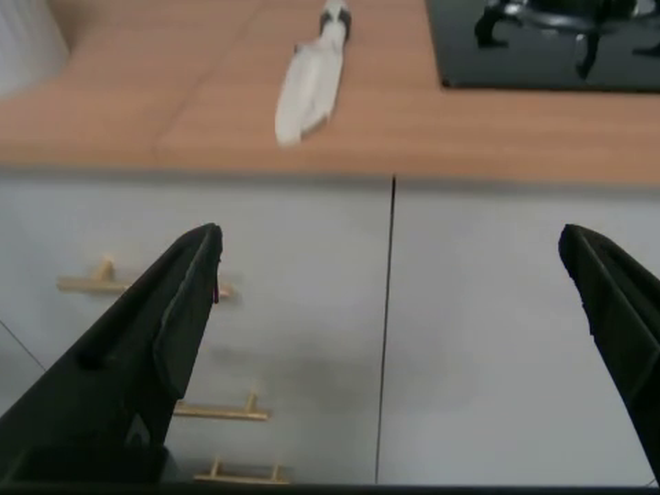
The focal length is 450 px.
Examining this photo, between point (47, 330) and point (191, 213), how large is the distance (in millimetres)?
280

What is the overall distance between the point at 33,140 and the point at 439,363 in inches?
16.73

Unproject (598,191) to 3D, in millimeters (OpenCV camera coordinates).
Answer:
(184, -38, 295)

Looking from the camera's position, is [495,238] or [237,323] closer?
[495,238]

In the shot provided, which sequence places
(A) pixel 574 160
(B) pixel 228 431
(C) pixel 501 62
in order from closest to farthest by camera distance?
(A) pixel 574 160 < (C) pixel 501 62 < (B) pixel 228 431

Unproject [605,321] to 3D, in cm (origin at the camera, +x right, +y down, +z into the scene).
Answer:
(6.2, 1.7, 9.7)

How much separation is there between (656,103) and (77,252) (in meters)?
0.485

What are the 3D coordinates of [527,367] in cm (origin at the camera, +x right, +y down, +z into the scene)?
(22.5, 13.7, 49.7)

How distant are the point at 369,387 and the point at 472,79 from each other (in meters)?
0.379

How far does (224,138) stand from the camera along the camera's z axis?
0.300 metres

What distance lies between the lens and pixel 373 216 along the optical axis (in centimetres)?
33.5

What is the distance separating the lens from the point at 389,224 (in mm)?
341

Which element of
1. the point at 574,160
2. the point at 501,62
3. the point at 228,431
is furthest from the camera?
the point at 228,431

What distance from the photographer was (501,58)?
379 mm

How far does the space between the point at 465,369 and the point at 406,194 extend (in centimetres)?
28.3

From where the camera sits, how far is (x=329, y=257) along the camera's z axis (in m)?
0.379

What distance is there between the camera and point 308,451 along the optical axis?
75.8cm

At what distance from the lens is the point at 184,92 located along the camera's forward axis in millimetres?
349

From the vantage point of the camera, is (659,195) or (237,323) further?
(237,323)

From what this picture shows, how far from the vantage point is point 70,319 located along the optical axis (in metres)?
0.487

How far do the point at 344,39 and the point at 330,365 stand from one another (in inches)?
13.59

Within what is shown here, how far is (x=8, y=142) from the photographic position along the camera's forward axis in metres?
0.303
